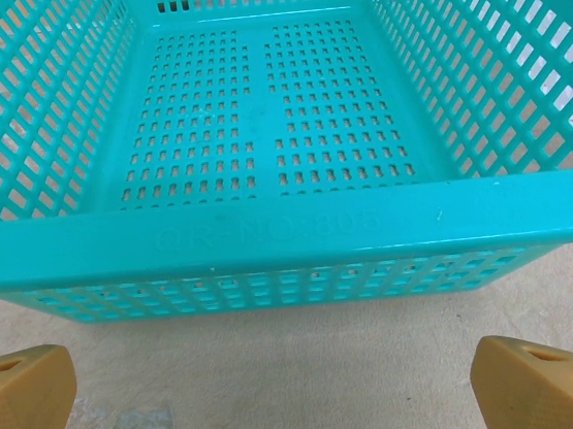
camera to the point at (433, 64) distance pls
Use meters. The depth is 0.245 m.
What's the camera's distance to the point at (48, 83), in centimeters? Approximately 20.9 cm.
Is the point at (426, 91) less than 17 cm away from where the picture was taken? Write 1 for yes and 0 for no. 0
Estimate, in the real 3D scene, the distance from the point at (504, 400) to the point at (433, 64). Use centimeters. ~21.0 cm
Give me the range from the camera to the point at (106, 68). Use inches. Close to 10.6 in.
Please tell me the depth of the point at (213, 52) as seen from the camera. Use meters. It's roughly 0.324 m from the lens.
